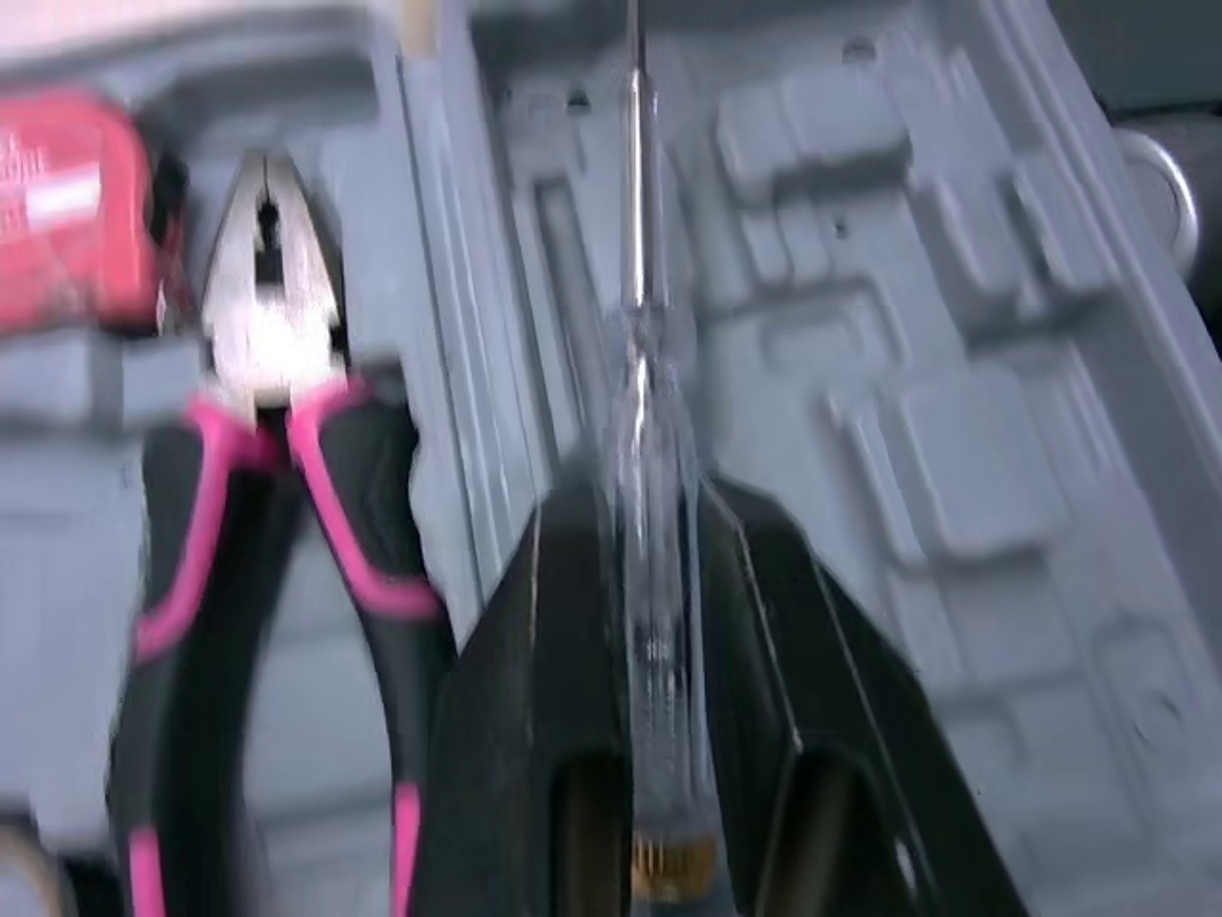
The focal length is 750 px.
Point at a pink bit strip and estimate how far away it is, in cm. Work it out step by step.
Location: (235, 447)
Endpoints: (188, 630), (236, 419)
Size in pixels = sqrt((236 - 188)^2 + (630 - 419)^2) = 216 px
Real size: about 3.7 cm
Distance = focal length * real size / size in pixels = 750 * 3.7 / 216 = 12.8 cm
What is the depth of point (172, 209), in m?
0.154
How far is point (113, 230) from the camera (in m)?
0.145
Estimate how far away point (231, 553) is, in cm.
13.2
